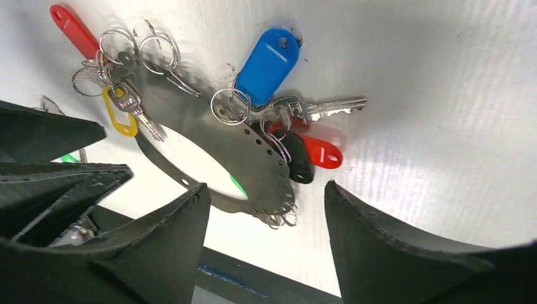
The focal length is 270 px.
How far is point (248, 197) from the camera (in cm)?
21.5
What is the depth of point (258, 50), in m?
0.135
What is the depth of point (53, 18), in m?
0.187
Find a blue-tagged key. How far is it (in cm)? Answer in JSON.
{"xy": [273, 58], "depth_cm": 13.3}
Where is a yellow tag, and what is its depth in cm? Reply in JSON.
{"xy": [127, 130], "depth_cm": 23.0}
